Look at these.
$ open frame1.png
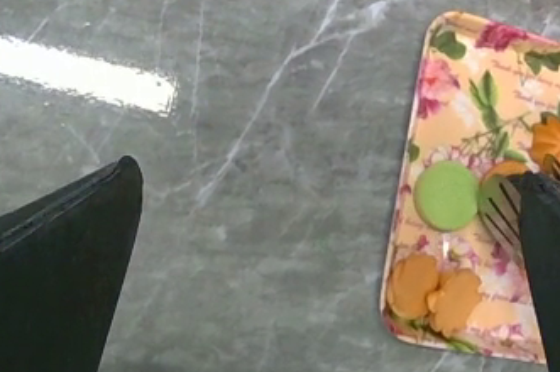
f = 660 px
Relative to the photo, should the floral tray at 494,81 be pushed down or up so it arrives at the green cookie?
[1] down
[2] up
[1]

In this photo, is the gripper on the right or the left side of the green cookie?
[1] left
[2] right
[1]

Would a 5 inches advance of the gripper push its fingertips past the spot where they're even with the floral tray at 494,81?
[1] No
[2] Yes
[1]

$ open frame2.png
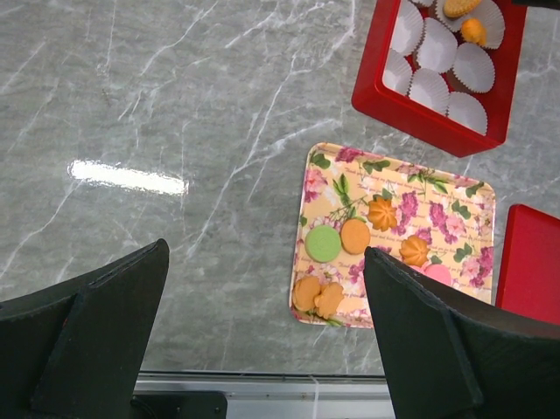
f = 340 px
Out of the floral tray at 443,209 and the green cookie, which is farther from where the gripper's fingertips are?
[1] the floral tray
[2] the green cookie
[1]

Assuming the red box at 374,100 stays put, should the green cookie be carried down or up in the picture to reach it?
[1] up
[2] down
[1]

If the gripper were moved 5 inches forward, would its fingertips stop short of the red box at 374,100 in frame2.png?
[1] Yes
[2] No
[1]

